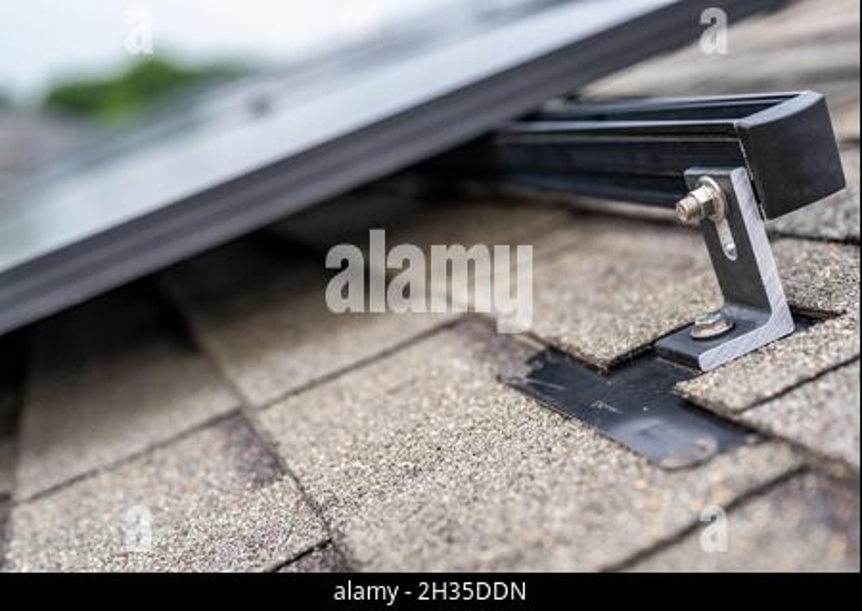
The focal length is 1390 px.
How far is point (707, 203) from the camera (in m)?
0.632
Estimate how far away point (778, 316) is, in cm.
61.8
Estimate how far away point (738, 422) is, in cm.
56.5
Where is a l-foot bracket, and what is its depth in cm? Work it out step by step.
Location: (732, 272)
Endpoints: (728, 169), (732, 359)
Size in the image = sqrt((732 - 728)^2 + (359 - 169)^2) = 190 px
True size: about 8.6 cm
Distance from the camera = focal length * true size / size in the image = 1390 * 8.6 / 190 = 62.9 cm
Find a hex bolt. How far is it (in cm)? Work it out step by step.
Location: (702, 203)
Endpoints: (677, 217), (723, 192)
Size in the image = sqrt((723 - 677)^2 + (217 - 192)^2) = 52 px
True size: about 2.4 cm
Distance from the camera = focal length * true size / size in the image = 1390 * 2.4 / 52 = 64.2 cm
